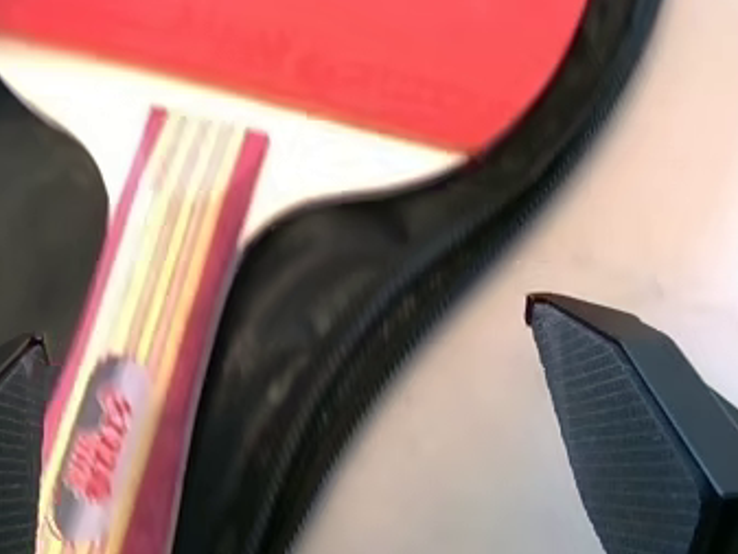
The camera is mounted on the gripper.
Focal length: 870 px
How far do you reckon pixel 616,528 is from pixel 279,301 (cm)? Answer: Around 9.0cm.
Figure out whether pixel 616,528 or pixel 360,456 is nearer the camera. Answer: Should be pixel 616,528.
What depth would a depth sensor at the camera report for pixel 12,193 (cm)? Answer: 18.5cm or so.
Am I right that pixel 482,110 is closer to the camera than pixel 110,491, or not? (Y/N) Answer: N.
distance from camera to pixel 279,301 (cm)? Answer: It's 17.4cm away.
